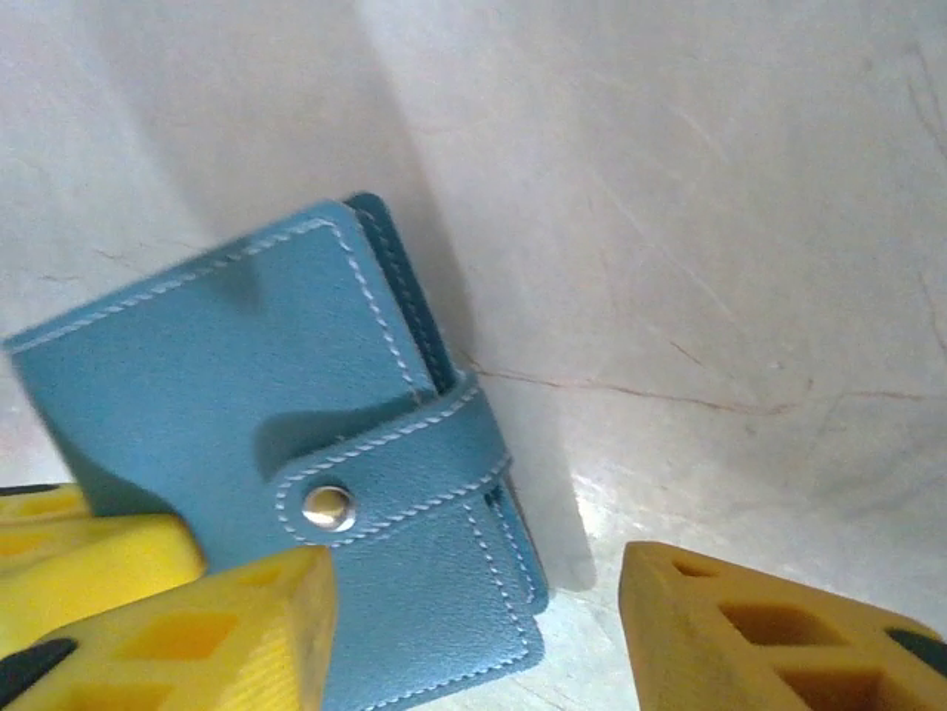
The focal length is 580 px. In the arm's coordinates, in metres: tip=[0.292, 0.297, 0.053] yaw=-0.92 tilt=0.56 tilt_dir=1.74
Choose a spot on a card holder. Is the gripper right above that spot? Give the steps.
Card holder: at (274, 374)
Going straight down, the gripper lands at: (566, 480)
Gap right in the image ≈ -0.042 m
Gap up in the image ≈ 0.029 m
Image right, in the arm's axes = (cos(yaw), sin(yaw)) = (cos(-0.92), sin(-0.92)) = (0.606, -0.796)
Image up, in the arm's axes = (-sin(yaw), cos(yaw)) = (0.796, 0.606)
Move = gap right × image right + gap up × image up = -0.042 × (0.606, -0.796) + 0.029 × (0.796, 0.606) = (-0.002, 0.051) m
Goal = tip + move = (0.292, 0.297) + (-0.002, 0.051) = (0.290, 0.348) m
Length of the move = √((-0.002)² + 0.051²) = 0.051 m
Lined up (within 0.02 m)? 0.051 ≥ 0.02, so no
